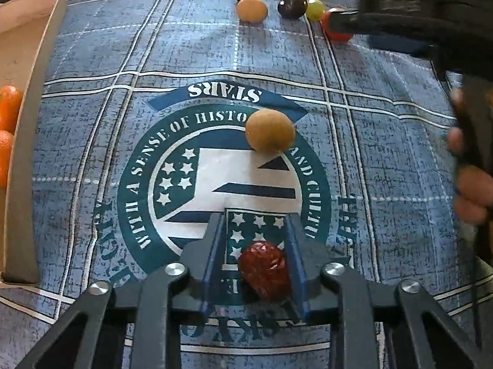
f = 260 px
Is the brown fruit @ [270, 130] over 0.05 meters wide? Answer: nope
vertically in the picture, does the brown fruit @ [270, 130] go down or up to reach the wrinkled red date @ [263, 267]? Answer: down
